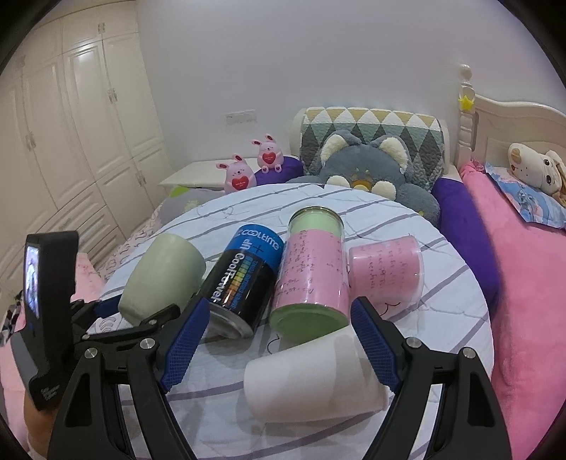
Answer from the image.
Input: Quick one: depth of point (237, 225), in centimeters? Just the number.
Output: 35.2
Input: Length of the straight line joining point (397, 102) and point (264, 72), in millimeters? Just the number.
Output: 737
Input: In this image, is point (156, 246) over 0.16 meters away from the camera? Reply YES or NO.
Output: YES
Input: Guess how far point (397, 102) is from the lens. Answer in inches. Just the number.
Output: 30.2
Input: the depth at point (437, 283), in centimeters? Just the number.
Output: 20.0
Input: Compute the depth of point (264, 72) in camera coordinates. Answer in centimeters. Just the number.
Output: 95.7
